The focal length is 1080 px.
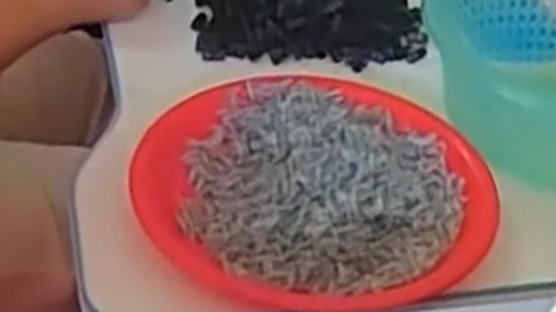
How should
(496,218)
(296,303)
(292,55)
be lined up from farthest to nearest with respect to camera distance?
1. (292,55)
2. (496,218)
3. (296,303)

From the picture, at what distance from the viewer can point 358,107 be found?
762 millimetres

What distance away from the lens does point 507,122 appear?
0.742 m

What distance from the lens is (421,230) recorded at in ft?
2.226

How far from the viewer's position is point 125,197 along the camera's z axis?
2.150 feet

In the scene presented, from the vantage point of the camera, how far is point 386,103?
773 mm

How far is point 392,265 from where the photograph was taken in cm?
65.2

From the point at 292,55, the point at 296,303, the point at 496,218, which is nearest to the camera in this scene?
the point at 296,303

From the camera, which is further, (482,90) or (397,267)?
(482,90)

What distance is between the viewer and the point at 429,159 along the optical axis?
731mm

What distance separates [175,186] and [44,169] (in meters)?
0.307

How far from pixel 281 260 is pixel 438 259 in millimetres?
96

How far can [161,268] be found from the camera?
640 millimetres

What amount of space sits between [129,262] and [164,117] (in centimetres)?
13.2

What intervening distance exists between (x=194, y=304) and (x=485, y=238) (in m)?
0.189

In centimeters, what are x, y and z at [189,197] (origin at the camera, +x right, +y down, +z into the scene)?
(-5.7, 2.7, 70.2)

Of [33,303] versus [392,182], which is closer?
[392,182]

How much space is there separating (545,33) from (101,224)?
1.328 ft

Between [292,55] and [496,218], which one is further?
[292,55]

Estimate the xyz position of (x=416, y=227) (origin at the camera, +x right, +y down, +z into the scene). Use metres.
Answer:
(0.087, 0.045, 0.679)

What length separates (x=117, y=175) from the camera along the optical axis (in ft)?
2.177

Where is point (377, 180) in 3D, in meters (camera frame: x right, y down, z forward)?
(0.063, 0.016, 0.687)

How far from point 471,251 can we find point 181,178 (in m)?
0.193
